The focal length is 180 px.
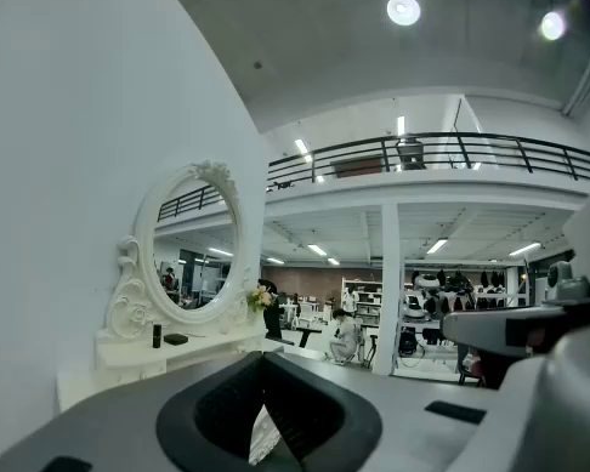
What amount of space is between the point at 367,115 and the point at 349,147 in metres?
1.444

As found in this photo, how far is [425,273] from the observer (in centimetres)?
261.1

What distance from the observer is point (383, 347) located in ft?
6.912

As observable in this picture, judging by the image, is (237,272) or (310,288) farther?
(310,288)

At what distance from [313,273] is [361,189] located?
3.914 meters

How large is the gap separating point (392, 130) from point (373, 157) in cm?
198.8

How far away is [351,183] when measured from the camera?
9.453 feet

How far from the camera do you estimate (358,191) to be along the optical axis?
9.377ft

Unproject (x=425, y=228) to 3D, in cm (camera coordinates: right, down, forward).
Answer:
(260.0, -20.5, 341.3)

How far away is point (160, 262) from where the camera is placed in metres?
0.527

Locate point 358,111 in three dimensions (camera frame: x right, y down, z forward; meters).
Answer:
(1.548, -2.928, 3.971)

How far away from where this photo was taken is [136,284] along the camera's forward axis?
1.345 ft

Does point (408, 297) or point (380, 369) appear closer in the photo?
point (380, 369)

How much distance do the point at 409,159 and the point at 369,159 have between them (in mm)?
714

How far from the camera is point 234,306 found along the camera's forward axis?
2.666ft

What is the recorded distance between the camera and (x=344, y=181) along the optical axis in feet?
9.675

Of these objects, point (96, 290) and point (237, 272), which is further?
point (237, 272)
